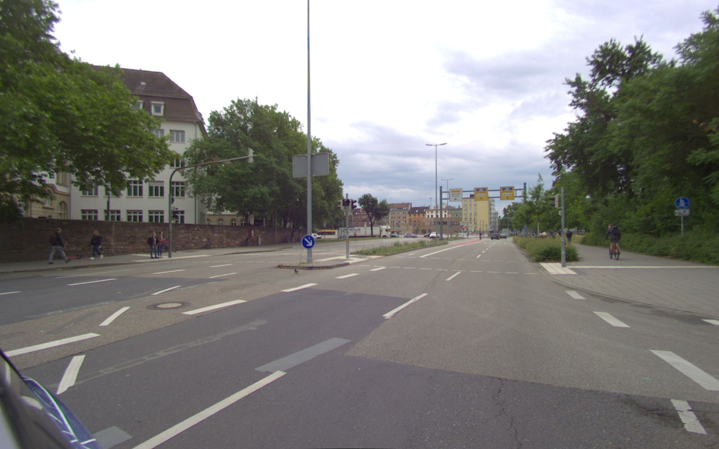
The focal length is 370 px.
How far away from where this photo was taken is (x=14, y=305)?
716cm

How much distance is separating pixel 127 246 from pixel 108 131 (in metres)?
9.80

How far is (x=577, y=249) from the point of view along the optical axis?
64.3 feet

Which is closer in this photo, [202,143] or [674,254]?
[674,254]

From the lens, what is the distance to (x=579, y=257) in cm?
1931

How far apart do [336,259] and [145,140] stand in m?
14.5

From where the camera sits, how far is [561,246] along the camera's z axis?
19.3 m

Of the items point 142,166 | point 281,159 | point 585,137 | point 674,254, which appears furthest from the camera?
point 281,159

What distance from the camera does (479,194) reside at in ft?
164

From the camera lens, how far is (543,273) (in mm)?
13564

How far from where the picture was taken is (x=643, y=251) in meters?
22.8

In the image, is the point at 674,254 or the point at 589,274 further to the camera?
the point at 674,254

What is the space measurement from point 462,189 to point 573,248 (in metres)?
32.1

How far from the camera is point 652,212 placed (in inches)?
956

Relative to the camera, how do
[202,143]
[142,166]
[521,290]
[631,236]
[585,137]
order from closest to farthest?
[521,290], [142,166], [631,236], [585,137], [202,143]

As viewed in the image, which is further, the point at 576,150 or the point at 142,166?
the point at 576,150

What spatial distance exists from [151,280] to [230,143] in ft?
110

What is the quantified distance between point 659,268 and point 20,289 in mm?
20270

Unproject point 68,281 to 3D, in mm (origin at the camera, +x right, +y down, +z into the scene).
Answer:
(-8516, 1697, 11158)

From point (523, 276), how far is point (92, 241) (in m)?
23.8

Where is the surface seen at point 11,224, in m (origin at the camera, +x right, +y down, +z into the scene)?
(-17.70, 0.06, 19.33)

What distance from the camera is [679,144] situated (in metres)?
19.3

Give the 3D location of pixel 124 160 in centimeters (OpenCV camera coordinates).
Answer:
(-1213, -321, 1971)
